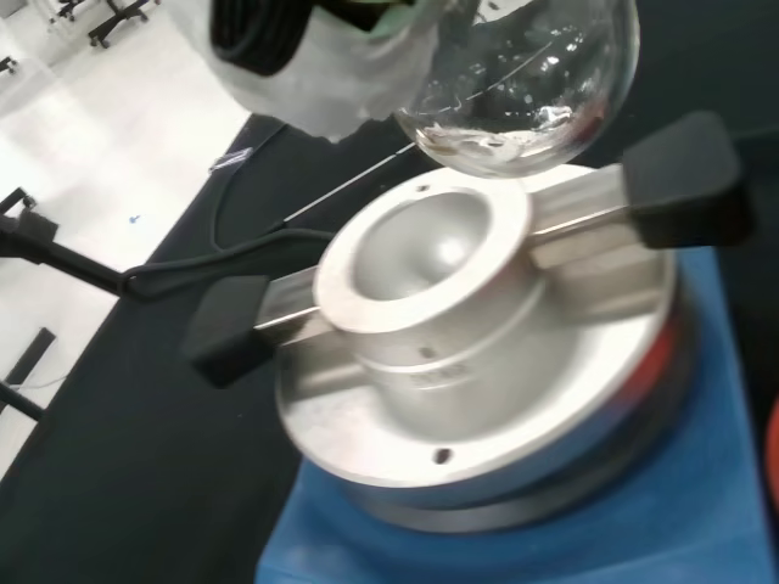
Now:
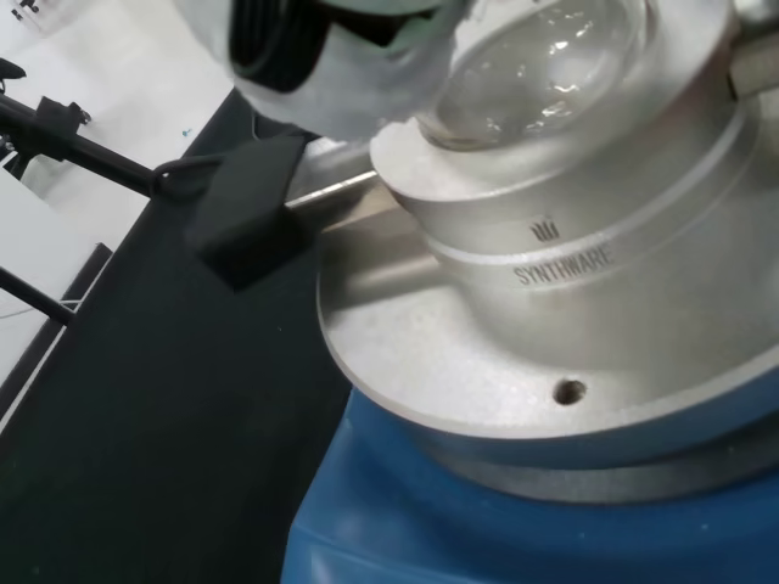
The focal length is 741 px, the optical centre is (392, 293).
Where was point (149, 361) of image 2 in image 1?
[122, 445]
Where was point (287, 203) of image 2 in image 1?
[256, 326]
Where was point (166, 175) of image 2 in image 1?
[133, 278]
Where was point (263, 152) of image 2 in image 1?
[237, 287]
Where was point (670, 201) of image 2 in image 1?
[503, 333]
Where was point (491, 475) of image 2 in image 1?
[399, 516]
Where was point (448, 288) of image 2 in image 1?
[370, 387]
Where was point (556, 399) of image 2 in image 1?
[435, 461]
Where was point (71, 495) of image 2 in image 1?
[54, 565]
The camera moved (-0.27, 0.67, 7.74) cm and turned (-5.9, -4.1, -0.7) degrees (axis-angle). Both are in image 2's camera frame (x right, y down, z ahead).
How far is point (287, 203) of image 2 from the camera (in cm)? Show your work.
Same point in image 1: (256, 326)
Lens distortion: small
Corrected for the turn = (256, 326) rotated by (5.9, 4.1, 0.7) degrees = (310, 248)
Disparity in y = 248 − 203 = 45 px
Pixels from centre = 248 − 293 = -45 px
Depth = (focal length × move down − pixels from centre × move ahead) / disparity = (741 × 0.67 − (-45) × 7.74) / 45 = (496.47 − (-348.3)) / 45 = 844.77 / 45 = 18.8 cm
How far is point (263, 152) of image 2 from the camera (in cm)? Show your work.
Same point in image 1: (237, 287)
Lens distortion: small
Corrected for the turn = (237, 287) rotated by (5.9, 4.1, 0.7) degrees = (291, 209)
Disparity in y = 209 − 152 = 57 px
Pixels from centre = 209 − 293 = -84 px
Depth = (focal length × move down − pixels from centre × move ahead) / disparity = (741 × 0.67 − (-84) × 7.74) / 57 = (496.47 − (-650.16)) / 57 = 1146.63 / 57 = 20.1 cm
